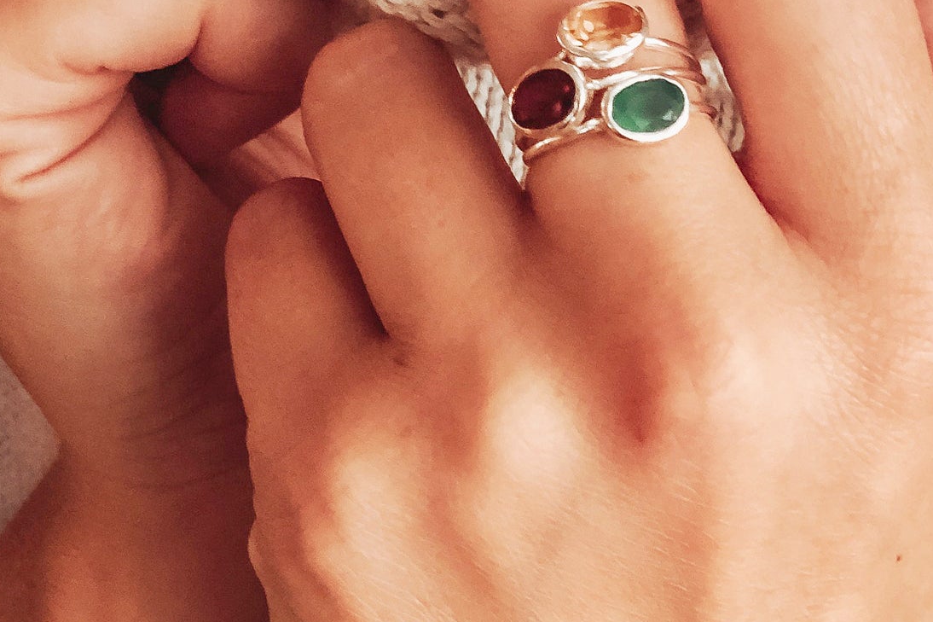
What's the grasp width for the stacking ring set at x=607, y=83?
It's about 1.9 centimeters across.

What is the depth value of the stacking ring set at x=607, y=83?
16.8 centimeters or so.

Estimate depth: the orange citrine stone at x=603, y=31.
It's roughly 17.0 centimeters from the lens.

